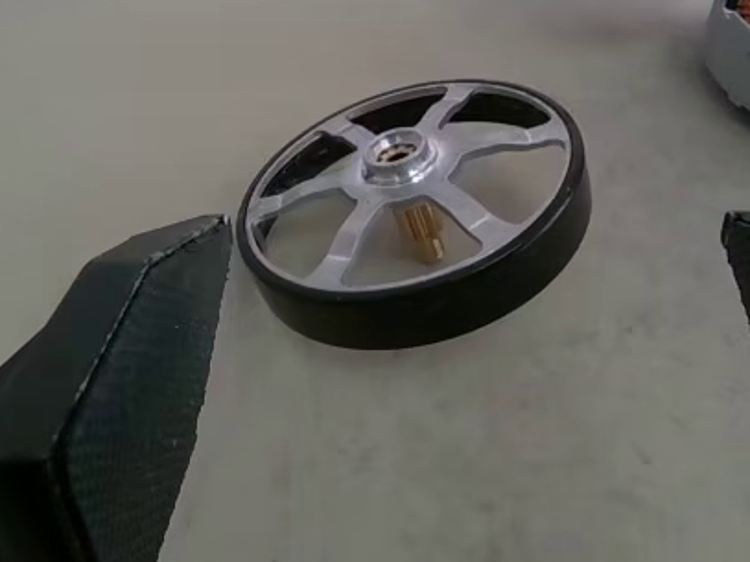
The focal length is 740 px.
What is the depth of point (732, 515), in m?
0.118
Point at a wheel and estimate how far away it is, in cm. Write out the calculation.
Location: (389, 152)
Endpoints: (252, 270), (584, 160)
Apparent size = sqrt((584 - 252)**2 + (270 - 160)**2) = 350 px
Real size ~ 6.5 cm
Distance from the camera = focal length * real size / apparent size = 740 * 6.5 / 350 = 13.7 cm
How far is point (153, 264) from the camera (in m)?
0.076
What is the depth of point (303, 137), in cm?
17.3
